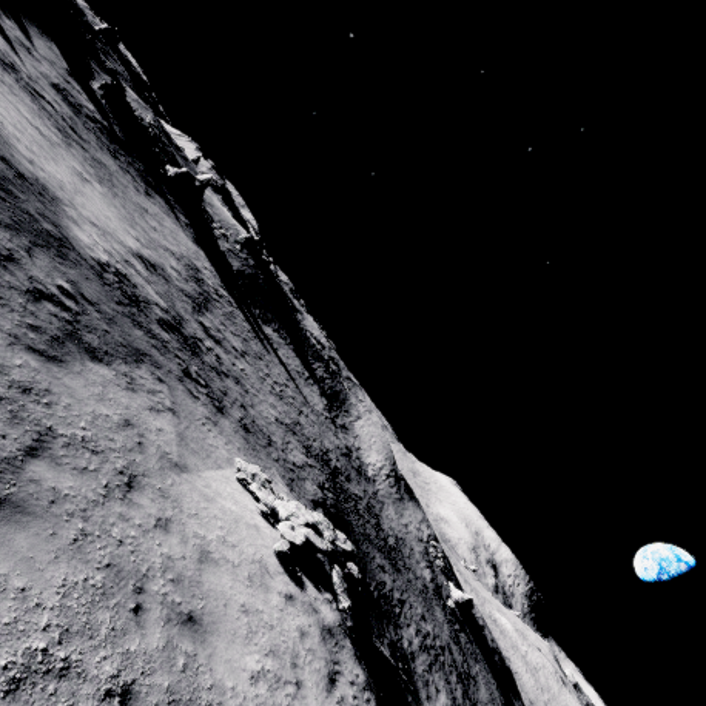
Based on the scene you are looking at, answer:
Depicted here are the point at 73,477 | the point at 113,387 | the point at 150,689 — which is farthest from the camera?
the point at 113,387

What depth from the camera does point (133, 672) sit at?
6488 millimetres

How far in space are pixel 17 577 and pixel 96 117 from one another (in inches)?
1833

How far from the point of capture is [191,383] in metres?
18.5

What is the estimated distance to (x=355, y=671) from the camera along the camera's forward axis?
12.1 meters

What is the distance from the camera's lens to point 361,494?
50.5 meters

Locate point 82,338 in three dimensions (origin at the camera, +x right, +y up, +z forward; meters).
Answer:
(-6.65, 0.36, 11.42)

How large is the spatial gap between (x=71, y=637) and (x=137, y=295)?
588 inches

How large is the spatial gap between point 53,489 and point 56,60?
48069mm

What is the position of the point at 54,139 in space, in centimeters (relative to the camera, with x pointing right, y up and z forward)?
(-1634, 1163, 2512)

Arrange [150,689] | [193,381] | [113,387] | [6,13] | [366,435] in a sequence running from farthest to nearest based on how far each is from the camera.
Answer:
[366,435], [6,13], [193,381], [113,387], [150,689]

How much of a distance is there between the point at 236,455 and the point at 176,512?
8.08 metres

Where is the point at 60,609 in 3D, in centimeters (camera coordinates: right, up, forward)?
(-378, -330, 606)

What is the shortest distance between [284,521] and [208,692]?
6738 millimetres

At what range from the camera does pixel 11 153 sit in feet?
47.5

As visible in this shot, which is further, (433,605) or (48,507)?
(433,605)

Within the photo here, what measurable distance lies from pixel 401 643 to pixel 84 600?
3523 cm

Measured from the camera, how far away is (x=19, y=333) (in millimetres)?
8971

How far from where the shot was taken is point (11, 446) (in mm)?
7033

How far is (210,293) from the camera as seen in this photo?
133 feet

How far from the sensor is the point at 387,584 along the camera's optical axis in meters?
40.9

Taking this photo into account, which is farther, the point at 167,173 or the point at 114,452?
the point at 167,173

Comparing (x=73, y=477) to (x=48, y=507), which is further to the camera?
(x=73, y=477)
